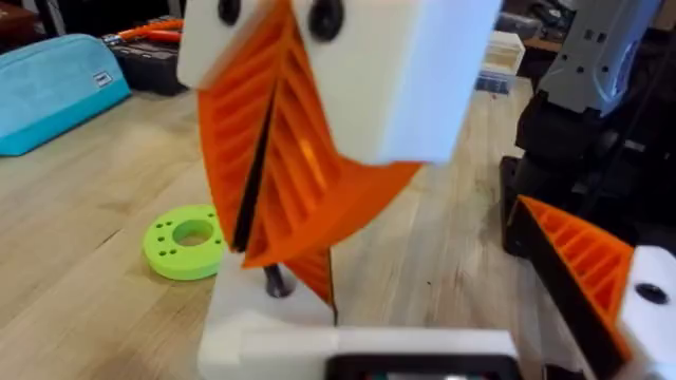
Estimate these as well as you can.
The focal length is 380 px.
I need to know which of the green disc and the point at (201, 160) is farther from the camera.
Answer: The point at (201, 160)
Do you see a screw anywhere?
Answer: Yes
